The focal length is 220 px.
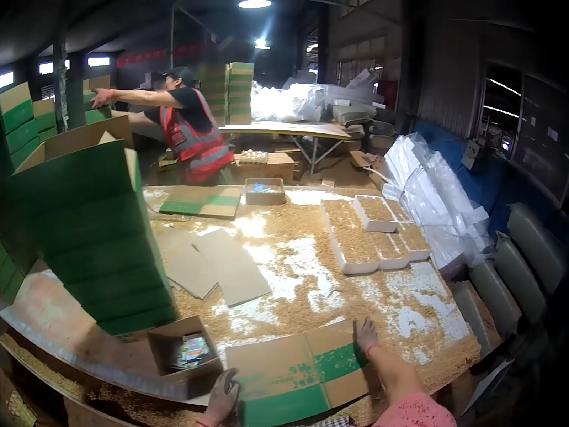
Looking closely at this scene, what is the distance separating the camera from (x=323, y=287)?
816 millimetres

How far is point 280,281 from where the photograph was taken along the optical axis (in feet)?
2.698

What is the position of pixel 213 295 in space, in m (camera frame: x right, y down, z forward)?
(-0.249, 0.296, 0.719)

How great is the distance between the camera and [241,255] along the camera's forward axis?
905 millimetres

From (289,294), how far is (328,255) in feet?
0.932

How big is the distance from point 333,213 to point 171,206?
2.877ft

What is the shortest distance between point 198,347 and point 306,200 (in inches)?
40.31

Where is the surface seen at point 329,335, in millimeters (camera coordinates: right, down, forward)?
(157, 396, 626)

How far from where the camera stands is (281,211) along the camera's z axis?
1.211 m

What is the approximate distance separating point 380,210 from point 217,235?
830 millimetres

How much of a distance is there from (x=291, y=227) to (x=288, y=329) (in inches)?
21.95

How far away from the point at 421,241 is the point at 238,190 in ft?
3.602

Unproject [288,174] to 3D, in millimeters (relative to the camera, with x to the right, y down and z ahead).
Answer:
(43, -409, 2254)

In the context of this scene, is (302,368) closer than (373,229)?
Yes

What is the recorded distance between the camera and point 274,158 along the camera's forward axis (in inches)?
84.18

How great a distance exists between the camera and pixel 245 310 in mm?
699

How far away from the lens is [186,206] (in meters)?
1.111

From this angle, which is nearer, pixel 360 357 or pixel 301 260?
pixel 360 357

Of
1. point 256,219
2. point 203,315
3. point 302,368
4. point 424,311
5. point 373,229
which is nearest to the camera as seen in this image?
point 302,368

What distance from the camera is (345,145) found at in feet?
11.283

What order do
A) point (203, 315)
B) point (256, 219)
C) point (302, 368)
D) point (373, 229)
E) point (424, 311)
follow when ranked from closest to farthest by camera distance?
point (302, 368) < point (203, 315) < point (424, 311) < point (373, 229) < point (256, 219)

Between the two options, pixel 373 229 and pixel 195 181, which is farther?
pixel 195 181

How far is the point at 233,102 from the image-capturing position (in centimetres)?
273.1
